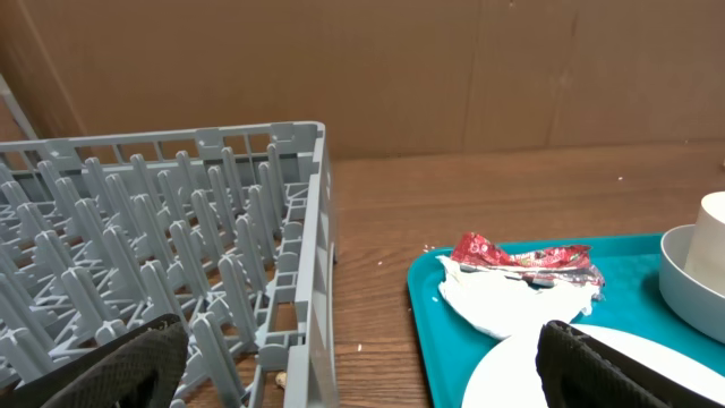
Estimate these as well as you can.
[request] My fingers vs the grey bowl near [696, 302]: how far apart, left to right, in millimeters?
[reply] right by 249
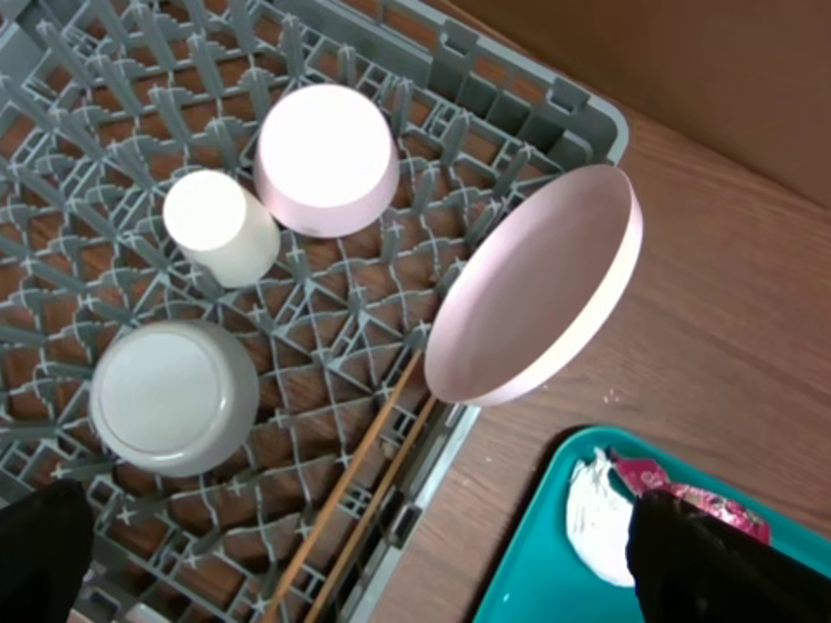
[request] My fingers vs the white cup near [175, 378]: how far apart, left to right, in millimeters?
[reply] left by 126
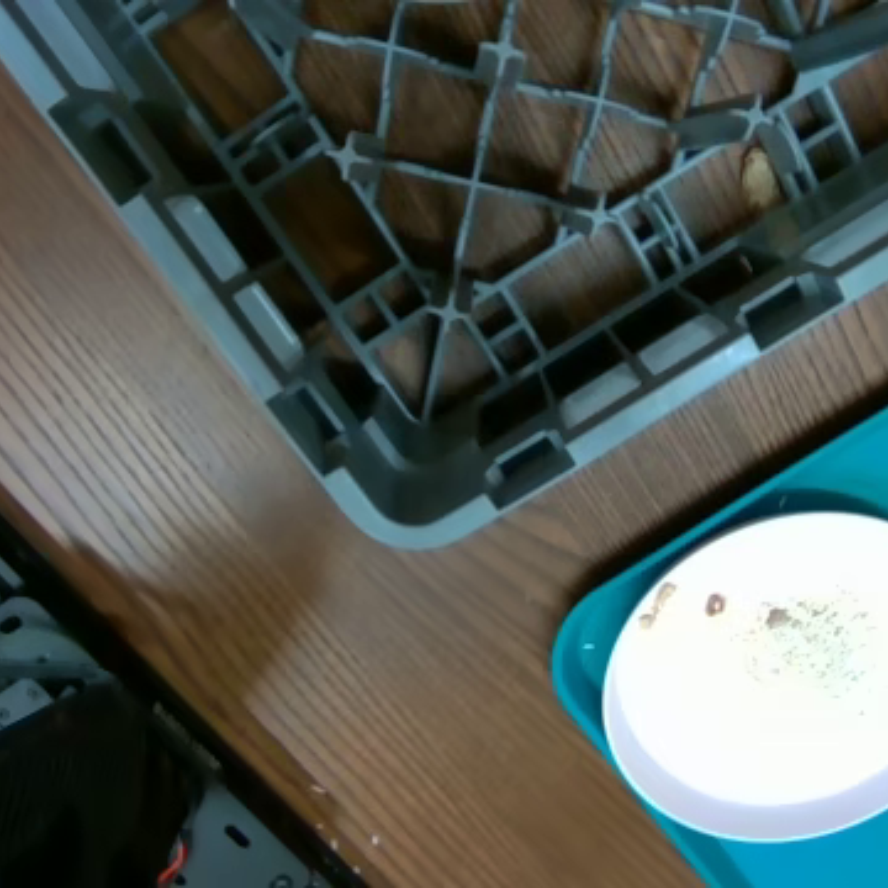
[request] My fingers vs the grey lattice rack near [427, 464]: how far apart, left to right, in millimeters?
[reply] left by 35
